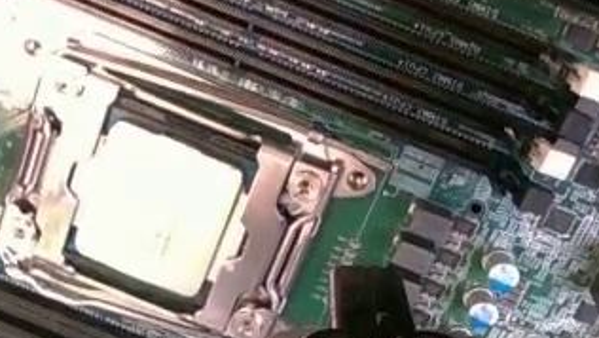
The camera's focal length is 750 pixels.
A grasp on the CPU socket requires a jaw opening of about 8.2 cm.
